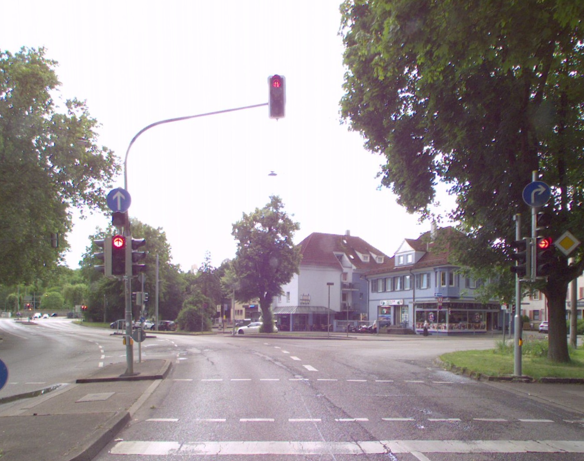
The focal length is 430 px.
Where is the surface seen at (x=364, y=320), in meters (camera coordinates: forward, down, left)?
(52.48, 11.02, -9.04)

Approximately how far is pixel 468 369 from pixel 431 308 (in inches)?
1378

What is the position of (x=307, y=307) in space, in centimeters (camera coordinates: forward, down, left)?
(5636, 1020, -207)

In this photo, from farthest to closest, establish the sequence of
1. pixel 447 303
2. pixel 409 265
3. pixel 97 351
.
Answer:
pixel 409 265 > pixel 447 303 > pixel 97 351

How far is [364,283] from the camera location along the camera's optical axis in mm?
61411

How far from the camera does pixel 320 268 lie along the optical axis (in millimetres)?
58095

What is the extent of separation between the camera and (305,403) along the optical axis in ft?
22.6

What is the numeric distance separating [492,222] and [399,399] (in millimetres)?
9034

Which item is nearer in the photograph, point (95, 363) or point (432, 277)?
point (95, 363)

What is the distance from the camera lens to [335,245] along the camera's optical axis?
64.0 metres

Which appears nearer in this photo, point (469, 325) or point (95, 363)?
point (95, 363)

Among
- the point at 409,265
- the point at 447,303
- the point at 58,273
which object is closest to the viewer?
the point at 447,303

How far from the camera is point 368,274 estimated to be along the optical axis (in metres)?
53.9

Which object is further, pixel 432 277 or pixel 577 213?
pixel 432 277

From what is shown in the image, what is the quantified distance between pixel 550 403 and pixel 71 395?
29.5ft

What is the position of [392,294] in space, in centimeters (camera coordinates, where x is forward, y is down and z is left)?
(5047, 754, -1191)

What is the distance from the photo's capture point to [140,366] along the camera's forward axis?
11743mm

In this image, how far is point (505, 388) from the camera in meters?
9.04

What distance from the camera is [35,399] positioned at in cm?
755

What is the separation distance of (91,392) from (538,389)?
367 inches

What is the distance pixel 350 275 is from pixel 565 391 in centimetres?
5213

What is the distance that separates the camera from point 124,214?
1013 cm

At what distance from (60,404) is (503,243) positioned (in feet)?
50.9
